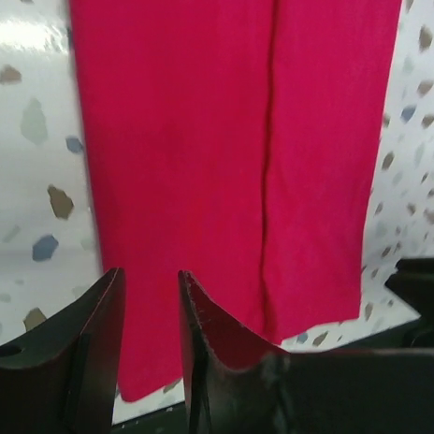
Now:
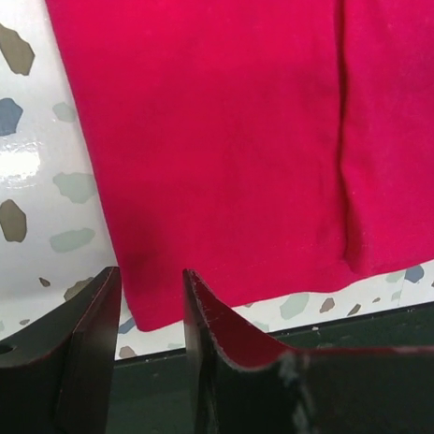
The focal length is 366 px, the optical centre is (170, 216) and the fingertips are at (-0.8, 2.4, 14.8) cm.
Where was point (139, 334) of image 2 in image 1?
[120, 405]
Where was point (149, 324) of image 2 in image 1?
[132, 396]
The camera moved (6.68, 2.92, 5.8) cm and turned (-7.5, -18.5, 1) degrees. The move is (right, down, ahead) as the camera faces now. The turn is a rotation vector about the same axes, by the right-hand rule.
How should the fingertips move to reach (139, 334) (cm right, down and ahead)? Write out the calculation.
Match in image 1: (120, 405)
Lens distortion: small
Corrected for the turn = (120, 405) rotated by (7.5, 18.5, -1) degrees = (242, 349)
Parallax in x = 242 - 139 = 103 px
Pixels from centre = 242 - 170 = 72 px
Depth = (focal length * move right - pixels from centre * move ahead) / parallax = (366 * 6.68 - 72 * 5.8) / 103 = (2444.88 - 417.6) / 103 = 2027.28 / 103 = 19.7 cm
Right of the camera = (x - centre x) * depth / focal length = (139 - 170) * 19.7 / 366 = -1.7 cm
Down from the camera = (y - centre y) * depth / focal length = (334 - 216) * 19.7 / 366 = 6.4 cm
Offset = (right, down, depth) - fingertips = (-1.7, 6.4, 19.7) - (-0.8, 2.4, 14.8) = (-0.9, 4.0, 4.9) cm
Would closing now pinch that exact spot? no
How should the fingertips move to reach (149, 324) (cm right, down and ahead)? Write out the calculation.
Match in image 1: (132, 396)
Lens distortion: small
Corrected for the turn = (132, 396) rotated by (7.5, 18.5, -1) degrees = (253, 342)
Parallax in x = 253 - 149 = 104 px
Pixels from centre = 253 - 170 = 83 px
Depth = (focal length * move right - pixels from centre * move ahead) / parallax = (366 * 6.68 - 83 * 5.8) / 104 = (2444.88 - 481.4) / 104 = 1963.48 / 104 = 18.9 cm
Right of the camera = (x - centre x) * depth / focal length = (149 - 170) * 18.9 / 366 = -1.1 cm
Down from the camera = (y - centre y) * depth / focal length = (324 - 216) * 18.9 / 366 = 5.6 cm
Offset = (right, down, depth) - fingertips = (-1.1, 5.6, 18.9) - (-0.8, 2.4, 14.8) = (-0.3, 3.2, 4.1) cm
Would closing now pinch that exact spot? no
